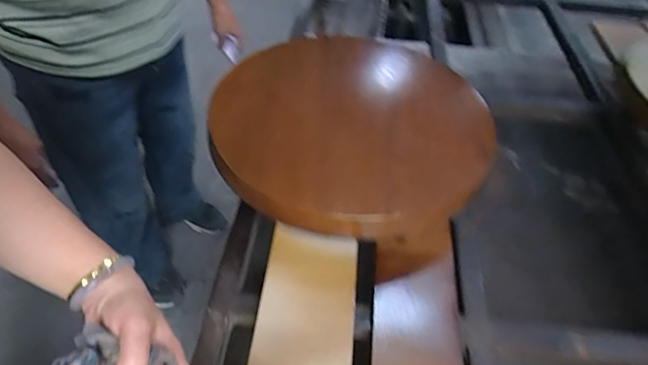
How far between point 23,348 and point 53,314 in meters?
0.108

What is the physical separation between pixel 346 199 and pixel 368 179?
0.054 m

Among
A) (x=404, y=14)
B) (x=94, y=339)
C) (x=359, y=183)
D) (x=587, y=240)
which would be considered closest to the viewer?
(x=94, y=339)

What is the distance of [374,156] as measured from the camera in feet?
2.053

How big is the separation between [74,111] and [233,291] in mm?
477

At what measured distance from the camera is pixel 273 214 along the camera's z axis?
0.548m

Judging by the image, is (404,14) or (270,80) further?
(404,14)

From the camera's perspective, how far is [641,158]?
29.05 inches

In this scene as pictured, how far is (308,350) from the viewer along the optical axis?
48.9cm

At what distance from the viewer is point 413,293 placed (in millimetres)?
552

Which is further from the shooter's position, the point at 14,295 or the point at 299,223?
the point at 14,295

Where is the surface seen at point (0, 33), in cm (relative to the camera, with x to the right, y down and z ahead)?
(-48.4, -22.3, 65.6)

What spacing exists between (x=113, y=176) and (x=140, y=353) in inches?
24.04

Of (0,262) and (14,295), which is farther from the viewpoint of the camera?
(14,295)

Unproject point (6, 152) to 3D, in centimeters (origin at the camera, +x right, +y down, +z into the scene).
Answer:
(-29.2, -2.7, 40.5)

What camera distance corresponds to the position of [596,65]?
3.063 ft

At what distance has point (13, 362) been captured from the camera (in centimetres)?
120.1

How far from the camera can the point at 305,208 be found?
0.523 meters

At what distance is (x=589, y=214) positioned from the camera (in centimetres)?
86.8

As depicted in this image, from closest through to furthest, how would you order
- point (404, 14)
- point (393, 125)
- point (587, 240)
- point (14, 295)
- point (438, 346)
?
point (438, 346) < point (393, 125) < point (587, 240) < point (14, 295) < point (404, 14)

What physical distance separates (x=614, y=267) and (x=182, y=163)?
103.3 cm

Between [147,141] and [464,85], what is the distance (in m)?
0.786

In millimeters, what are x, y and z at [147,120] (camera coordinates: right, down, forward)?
(-411, -144, 1026)
